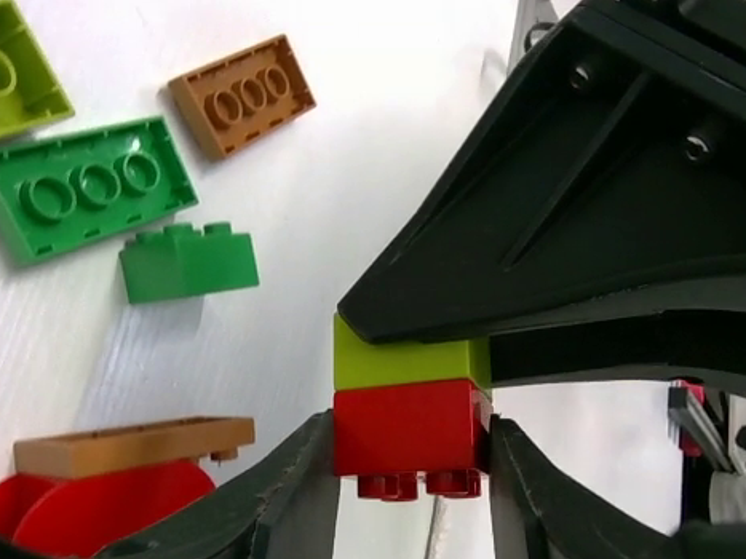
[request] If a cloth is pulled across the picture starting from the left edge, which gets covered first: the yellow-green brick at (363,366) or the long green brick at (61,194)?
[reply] the long green brick
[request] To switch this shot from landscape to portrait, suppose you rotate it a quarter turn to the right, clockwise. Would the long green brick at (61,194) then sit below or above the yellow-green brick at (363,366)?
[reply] above
